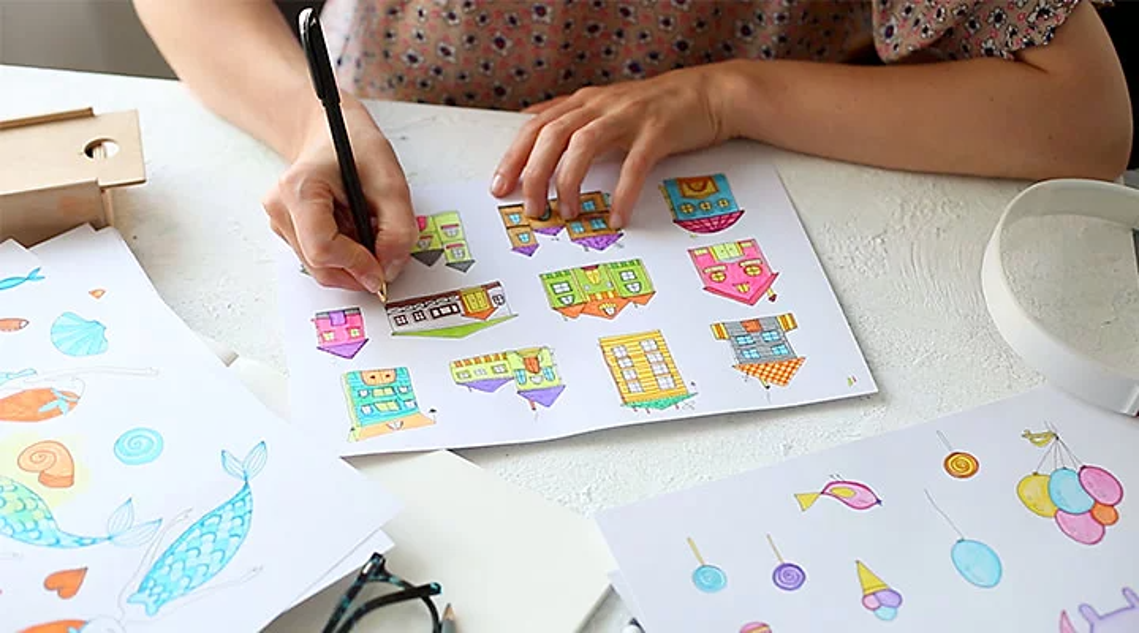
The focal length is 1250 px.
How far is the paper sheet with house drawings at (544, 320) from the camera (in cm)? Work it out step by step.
Edge pixels: (285, 339), (827, 275)
True size ~ 31.7 cm
Size in the image = sqrt((827 - 285)**2 + (339 - 275)**2) = 546 px
Depth = focal length * true size / size in the image = 1250 * 31.7 / 546 = 72.6 cm
